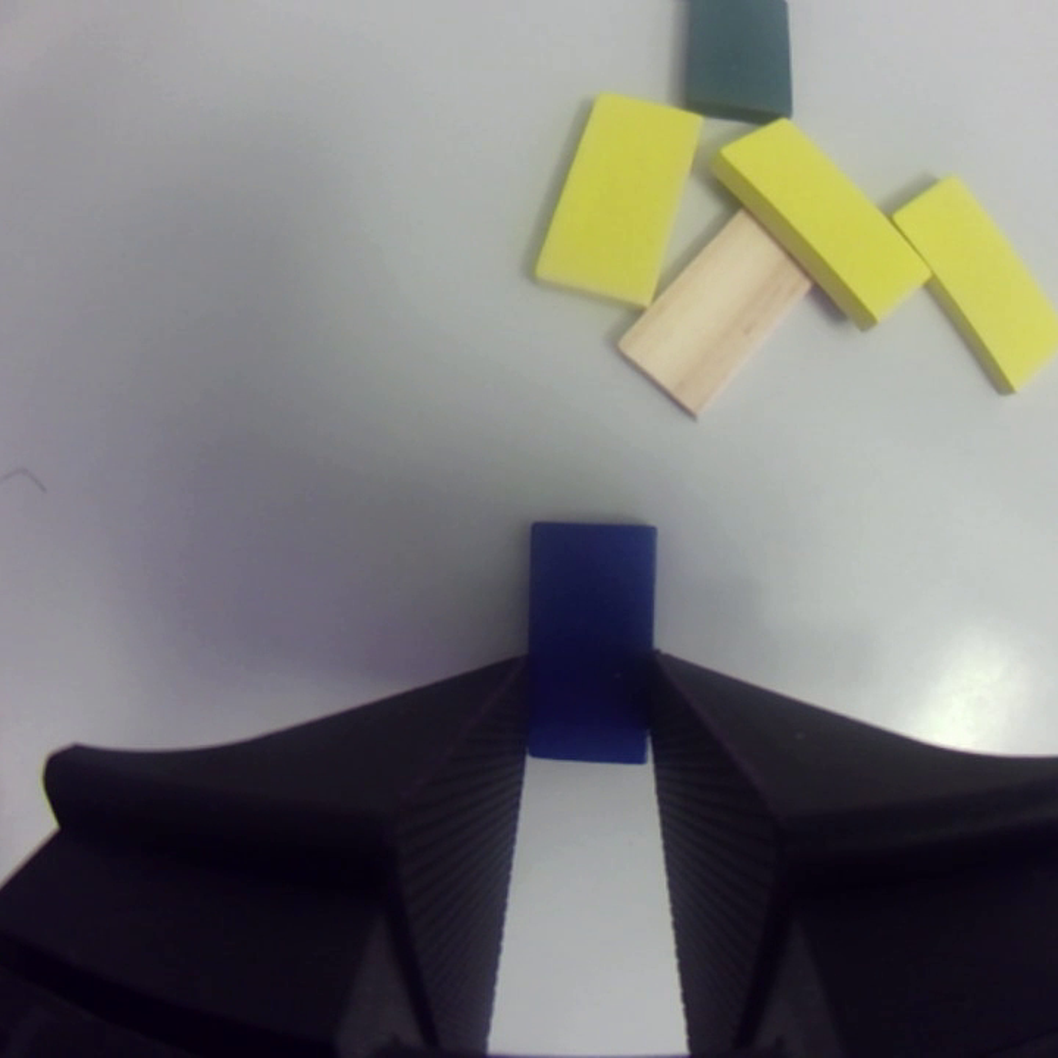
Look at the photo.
Teleop here, how wide is the wood brick at (711, 315) so I can set the jaws? Measure in meters. A rough figure will do. Format: JSON
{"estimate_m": 0.02}

Estimate, in the real 3D scene, the distance from the wood brick at (711, 315) to the dark green brick at (739, 58). Measure in meters. A rough figure will do. Format: JSON
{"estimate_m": 0.06}

depth from camera for the wood brick at (711, 315)
Measure in meters. A rough figure will do. Format: JSON
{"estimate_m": 0.11}

